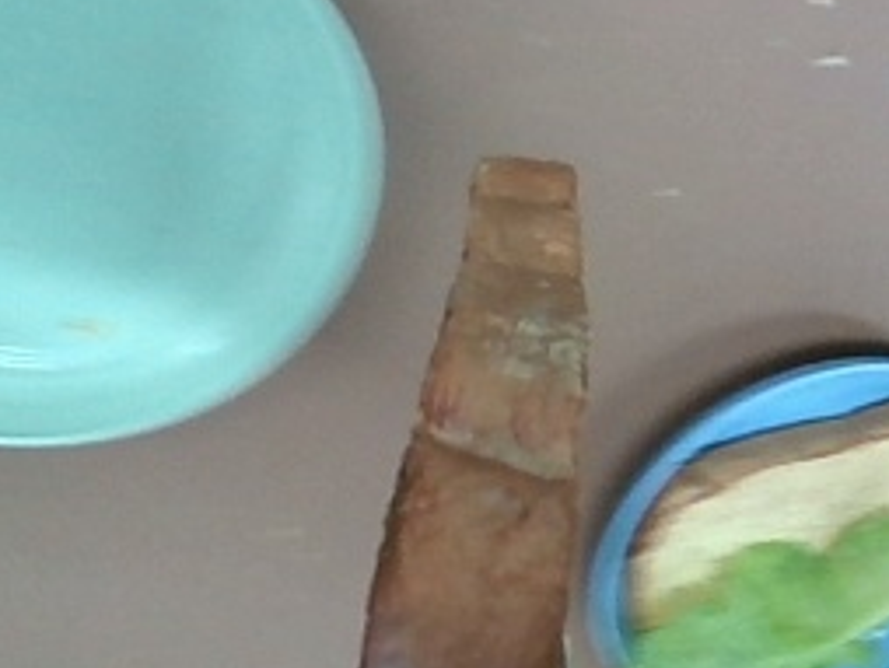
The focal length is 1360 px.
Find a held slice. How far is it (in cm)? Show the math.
Position in the image: (481, 536)
Opposite edges: (374, 574), (568, 603)
Size in pixels = √((568 - 374)² + (603 - 574)²) = 196 px
Physical size ≈ 1.8 cm
Depth = focal length × physical size / size in pixels = 1360 × 1.8 / 196 = 12.5 cm
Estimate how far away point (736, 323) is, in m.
0.554
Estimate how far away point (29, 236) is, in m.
0.440
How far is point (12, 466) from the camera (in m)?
0.484
